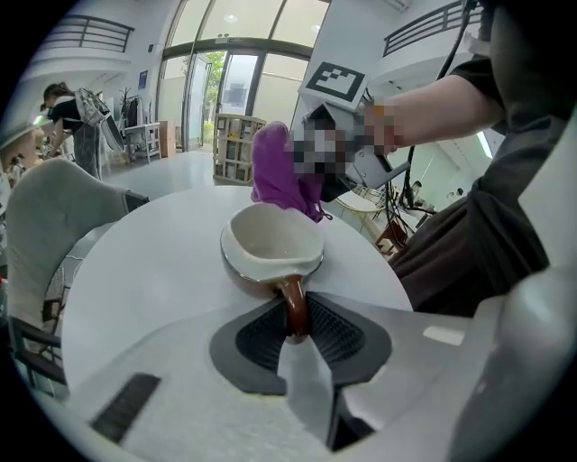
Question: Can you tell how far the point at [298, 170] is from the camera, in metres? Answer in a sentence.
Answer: Its depth is about 0.150 metres.

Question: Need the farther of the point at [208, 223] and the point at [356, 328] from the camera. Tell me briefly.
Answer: The point at [208, 223], I'd say.

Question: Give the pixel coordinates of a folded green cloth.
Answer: There isn't a folded green cloth in this view.

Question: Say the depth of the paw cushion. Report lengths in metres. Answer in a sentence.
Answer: There isn't a paw cushion in this view.

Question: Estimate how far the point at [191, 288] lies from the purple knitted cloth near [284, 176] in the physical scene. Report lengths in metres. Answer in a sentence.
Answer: I get 0.163 metres.

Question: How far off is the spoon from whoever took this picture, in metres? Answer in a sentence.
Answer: I can't tell, because I don't see any spoon.

